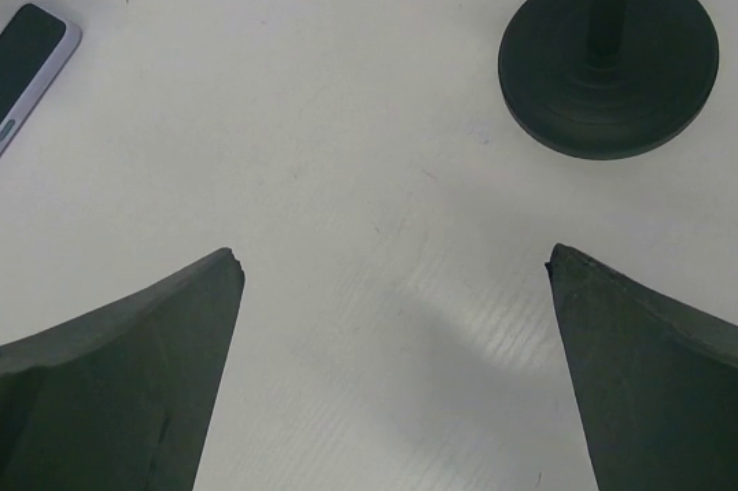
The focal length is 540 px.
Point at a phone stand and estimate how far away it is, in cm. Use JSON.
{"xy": [611, 52], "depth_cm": 27.5}
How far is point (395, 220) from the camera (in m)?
0.305
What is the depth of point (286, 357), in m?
0.299
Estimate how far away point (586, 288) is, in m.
0.122
